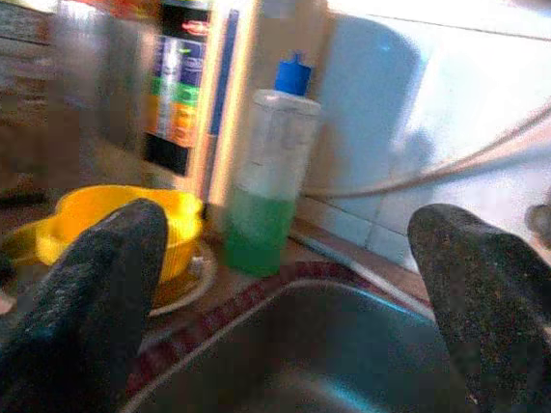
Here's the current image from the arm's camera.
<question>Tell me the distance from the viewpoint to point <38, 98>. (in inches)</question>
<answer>I'd estimate 14.6 inches.</answer>
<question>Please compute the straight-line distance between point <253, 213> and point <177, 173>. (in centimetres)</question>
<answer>That's roughly 10.0 centimetres.</answer>
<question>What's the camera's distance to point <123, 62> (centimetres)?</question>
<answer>I'd say 35.9 centimetres.</answer>
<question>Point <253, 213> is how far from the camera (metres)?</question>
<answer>Roughly 0.358 metres.</answer>
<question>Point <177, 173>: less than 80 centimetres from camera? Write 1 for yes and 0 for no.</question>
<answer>1</answer>
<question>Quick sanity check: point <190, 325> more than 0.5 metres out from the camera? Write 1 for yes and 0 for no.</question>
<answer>0</answer>
